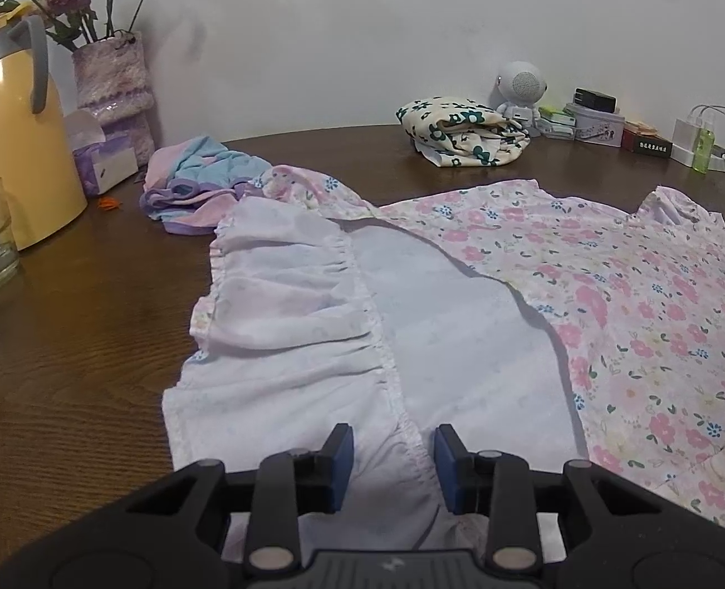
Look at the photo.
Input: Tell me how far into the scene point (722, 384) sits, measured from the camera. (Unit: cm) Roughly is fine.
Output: 17 cm
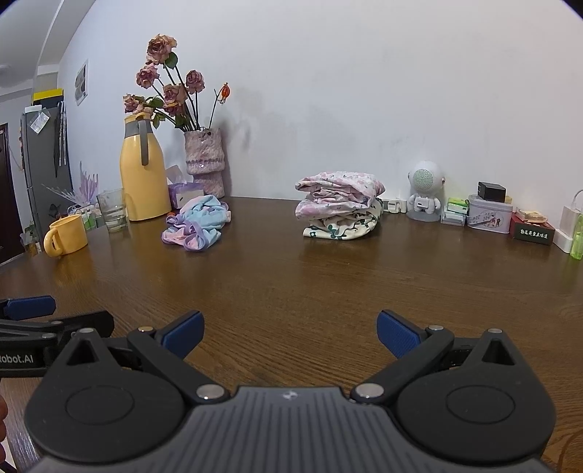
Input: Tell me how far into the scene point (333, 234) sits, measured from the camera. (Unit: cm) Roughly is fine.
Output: 47 cm
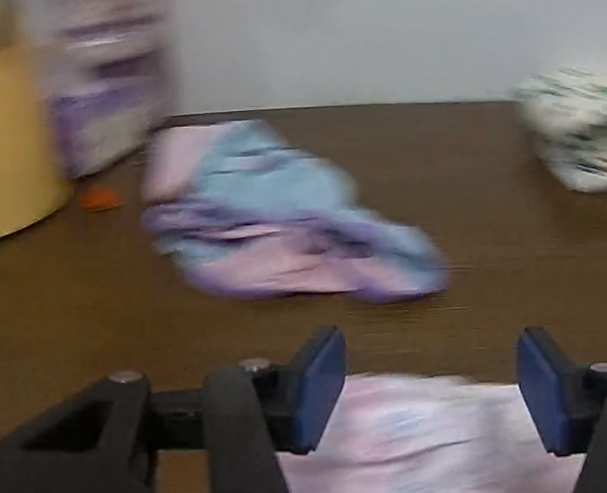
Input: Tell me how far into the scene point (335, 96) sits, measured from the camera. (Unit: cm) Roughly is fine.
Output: 73 cm
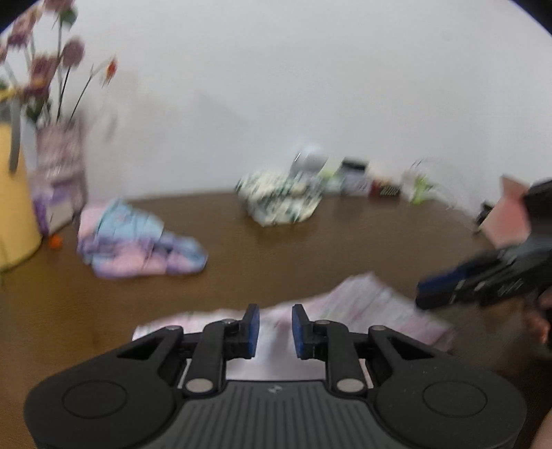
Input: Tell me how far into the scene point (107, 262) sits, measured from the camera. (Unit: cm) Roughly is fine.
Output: 31 cm
